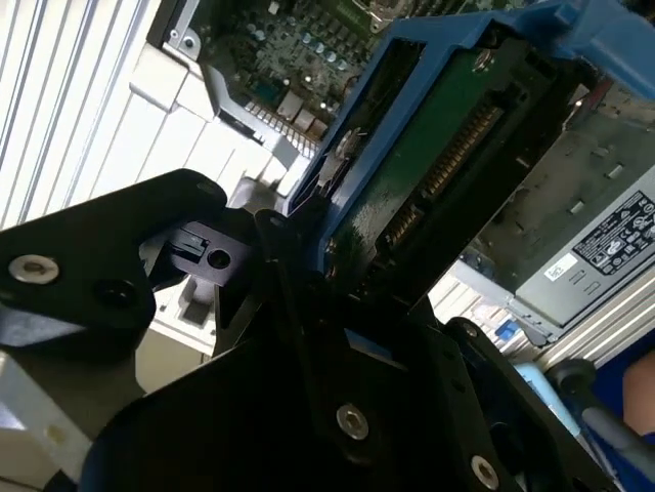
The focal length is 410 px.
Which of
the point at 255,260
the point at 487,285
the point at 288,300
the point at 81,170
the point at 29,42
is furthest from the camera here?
the point at 81,170

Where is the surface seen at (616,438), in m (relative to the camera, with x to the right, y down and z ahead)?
(0.409, 0.273, 0.565)

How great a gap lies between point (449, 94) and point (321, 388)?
80 mm

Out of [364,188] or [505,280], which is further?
[505,280]

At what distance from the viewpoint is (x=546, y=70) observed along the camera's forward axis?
87 millimetres

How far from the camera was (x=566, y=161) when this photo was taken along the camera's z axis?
0.380 metres

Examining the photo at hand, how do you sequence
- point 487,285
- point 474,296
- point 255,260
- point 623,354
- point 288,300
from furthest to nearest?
point 623,354
point 474,296
point 487,285
point 255,260
point 288,300

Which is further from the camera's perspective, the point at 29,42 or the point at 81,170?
the point at 81,170

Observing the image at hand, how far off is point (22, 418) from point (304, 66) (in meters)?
0.395

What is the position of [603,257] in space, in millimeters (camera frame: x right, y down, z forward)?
(232, 11, 335)

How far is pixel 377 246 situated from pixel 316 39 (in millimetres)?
346

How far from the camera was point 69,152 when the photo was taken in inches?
18.57

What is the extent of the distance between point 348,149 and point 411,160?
0.174 feet

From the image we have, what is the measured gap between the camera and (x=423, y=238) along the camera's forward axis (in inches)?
4.00

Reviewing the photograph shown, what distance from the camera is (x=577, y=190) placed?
0.349 meters

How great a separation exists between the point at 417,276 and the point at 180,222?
0.200 ft

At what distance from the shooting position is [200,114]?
0.928 feet

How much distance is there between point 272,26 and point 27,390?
15.46 inches

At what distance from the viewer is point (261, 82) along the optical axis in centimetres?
40.5

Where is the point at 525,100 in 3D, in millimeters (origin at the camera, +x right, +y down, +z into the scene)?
(44, -31, 88)

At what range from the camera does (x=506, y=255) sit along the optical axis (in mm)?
387

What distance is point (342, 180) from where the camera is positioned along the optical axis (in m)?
0.148

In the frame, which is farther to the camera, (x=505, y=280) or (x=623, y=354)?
(x=623, y=354)
